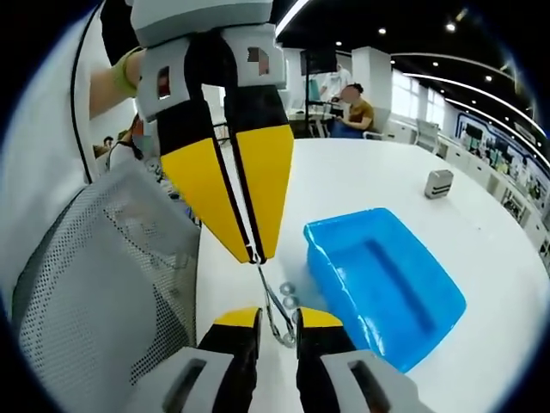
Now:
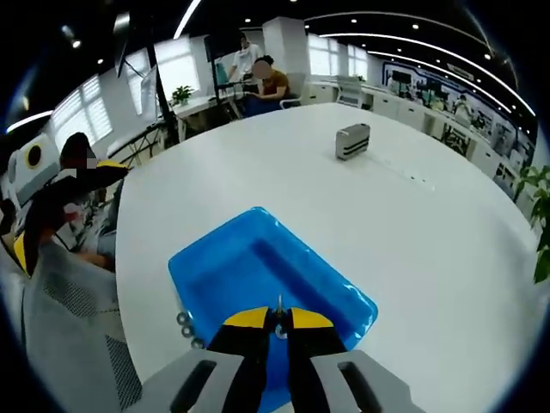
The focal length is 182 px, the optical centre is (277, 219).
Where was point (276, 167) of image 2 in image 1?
[377, 187]
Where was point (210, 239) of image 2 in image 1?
[343, 222]
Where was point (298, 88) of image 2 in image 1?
[381, 123]
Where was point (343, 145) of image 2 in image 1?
[433, 185]
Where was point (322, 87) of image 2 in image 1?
[402, 127]
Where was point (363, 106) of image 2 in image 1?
[437, 155]
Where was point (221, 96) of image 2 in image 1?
[310, 112]
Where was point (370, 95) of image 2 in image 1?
[445, 146]
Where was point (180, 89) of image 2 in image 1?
hidden
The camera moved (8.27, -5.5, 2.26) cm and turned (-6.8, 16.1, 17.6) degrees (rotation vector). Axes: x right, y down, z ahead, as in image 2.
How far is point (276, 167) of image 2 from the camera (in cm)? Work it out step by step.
Match in image 1: (377, 187)
Lens distortion: too large to triangulate
Depth by eye ≈ 36.3 cm
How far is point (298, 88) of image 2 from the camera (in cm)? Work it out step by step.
Match in image 1: (381, 123)
Lens distortion: too large to triangulate
Depth by eye ≈ 161.4 cm
